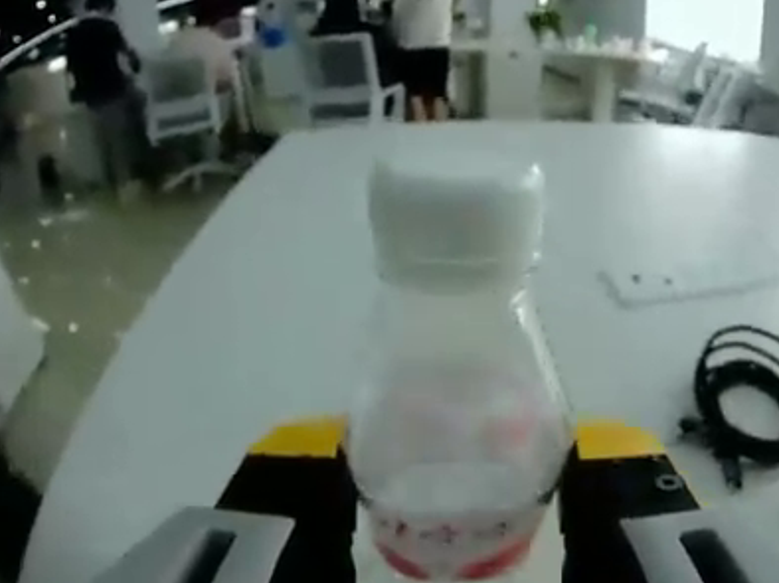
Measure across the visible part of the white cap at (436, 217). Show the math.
Real span ~ 2.8 cm
Edge pixels: (369, 212), (541, 227)
Span in pixels = sqrt((541 - 369)**2 + (227 - 212)**2) = 173 px
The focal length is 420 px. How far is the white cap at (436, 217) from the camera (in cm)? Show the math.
Depth = focal length * real span / span in pixels = 420 * 2.8 / 173 = 6.8 cm
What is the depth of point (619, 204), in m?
0.50
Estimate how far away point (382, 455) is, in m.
0.08
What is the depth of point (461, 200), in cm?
6.3
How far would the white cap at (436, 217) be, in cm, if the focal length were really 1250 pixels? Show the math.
Depth = focal length * real span / span in pixels = 1250 * 2.8 / 173 = 20.2 cm
